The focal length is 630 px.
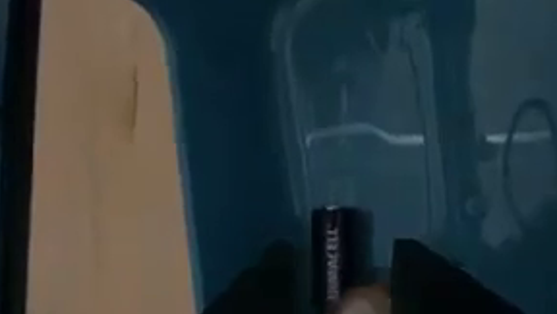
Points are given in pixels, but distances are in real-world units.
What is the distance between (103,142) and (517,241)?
160 mm

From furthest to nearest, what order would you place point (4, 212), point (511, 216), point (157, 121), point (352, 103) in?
point (4, 212) > point (157, 121) > point (352, 103) > point (511, 216)

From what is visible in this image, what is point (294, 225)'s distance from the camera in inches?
8.24

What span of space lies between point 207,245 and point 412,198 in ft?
0.214

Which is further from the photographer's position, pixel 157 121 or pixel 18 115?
pixel 18 115

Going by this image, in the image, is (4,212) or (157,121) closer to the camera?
(157,121)

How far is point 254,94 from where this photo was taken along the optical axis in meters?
0.213

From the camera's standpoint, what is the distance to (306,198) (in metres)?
0.211

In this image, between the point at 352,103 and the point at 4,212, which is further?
the point at 4,212

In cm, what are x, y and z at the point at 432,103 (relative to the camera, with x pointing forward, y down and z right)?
(19.6, -1.7, 4.8)

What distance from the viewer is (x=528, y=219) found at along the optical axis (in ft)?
0.591

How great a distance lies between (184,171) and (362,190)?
61 millimetres

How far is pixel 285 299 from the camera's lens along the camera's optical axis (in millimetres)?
82

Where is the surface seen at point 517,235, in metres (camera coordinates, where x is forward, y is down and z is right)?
(0.181, 0.022, 0.068)

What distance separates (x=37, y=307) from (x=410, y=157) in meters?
0.167

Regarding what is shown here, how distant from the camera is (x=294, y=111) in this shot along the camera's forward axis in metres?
0.217

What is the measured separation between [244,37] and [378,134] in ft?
0.183

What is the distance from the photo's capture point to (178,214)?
0.767 feet

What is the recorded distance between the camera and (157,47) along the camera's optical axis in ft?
0.814

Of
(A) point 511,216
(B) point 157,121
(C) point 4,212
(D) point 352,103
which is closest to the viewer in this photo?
(A) point 511,216

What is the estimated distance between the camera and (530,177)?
18.1 cm

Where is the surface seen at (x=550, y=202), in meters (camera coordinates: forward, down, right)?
(0.178, 0.013, 0.077)

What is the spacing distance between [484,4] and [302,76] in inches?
2.47
